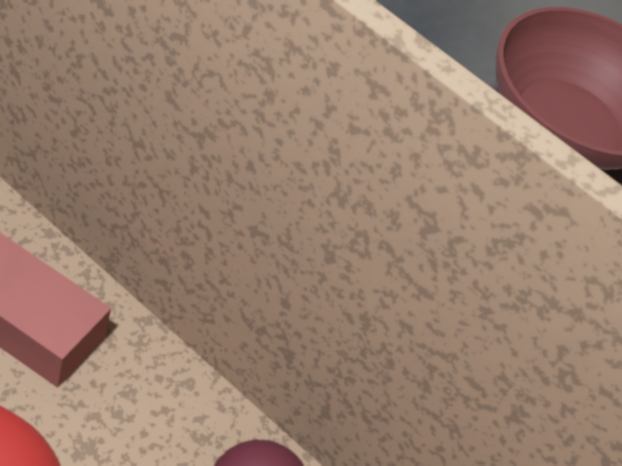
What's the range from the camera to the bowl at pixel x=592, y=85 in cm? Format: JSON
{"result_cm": 71.3}
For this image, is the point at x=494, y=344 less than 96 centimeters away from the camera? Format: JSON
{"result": true}
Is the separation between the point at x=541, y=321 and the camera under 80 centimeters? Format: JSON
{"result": true}
